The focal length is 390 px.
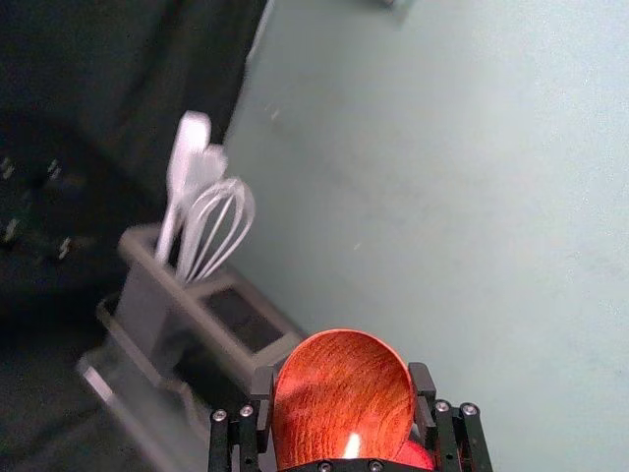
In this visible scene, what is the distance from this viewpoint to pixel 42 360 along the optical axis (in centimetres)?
35.8

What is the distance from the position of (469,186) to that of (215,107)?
0.587m

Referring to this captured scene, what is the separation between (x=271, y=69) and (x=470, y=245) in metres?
0.572

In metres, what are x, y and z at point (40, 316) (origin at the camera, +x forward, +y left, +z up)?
(0.393, 0.280, -0.081)

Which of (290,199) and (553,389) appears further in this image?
(290,199)

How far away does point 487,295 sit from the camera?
72.9cm

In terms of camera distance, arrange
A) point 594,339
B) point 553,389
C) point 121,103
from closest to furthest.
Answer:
1. point 594,339
2. point 553,389
3. point 121,103

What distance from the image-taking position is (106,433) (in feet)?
1.094

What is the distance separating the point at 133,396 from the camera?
364 mm

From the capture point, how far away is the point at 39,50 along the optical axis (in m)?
0.690

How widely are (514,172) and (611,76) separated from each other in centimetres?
19.0

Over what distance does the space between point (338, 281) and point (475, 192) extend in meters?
0.347

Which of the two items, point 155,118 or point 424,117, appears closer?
point 424,117

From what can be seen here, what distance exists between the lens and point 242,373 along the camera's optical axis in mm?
257

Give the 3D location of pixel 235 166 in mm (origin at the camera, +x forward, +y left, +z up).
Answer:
(966, 195, 175)

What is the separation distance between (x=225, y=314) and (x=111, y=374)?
0.569 ft

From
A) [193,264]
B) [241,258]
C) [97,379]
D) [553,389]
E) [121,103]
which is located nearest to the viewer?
[193,264]

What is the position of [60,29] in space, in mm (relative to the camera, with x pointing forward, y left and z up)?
(688, 454, 371)

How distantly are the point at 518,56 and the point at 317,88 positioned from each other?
38.0 centimetres

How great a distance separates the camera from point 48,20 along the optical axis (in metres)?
0.669

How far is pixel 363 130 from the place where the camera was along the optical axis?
2.593 ft

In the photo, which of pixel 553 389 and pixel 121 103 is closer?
pixel 553 389

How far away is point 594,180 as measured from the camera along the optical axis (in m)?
0.620
